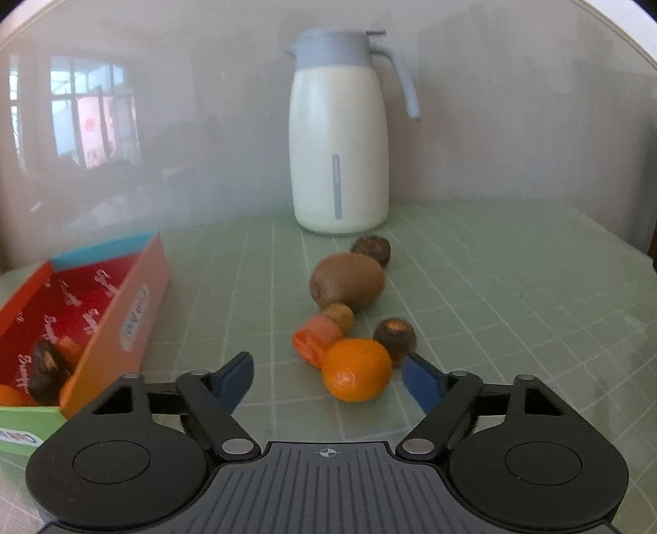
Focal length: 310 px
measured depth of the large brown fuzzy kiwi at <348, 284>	22cm
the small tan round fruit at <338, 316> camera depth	21cm
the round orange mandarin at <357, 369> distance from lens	16cm
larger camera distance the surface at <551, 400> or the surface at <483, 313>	the surface at <483, 313>
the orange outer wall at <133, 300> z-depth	21cm
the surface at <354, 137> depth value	32cm
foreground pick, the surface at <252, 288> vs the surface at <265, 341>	the surface at <265, 341>
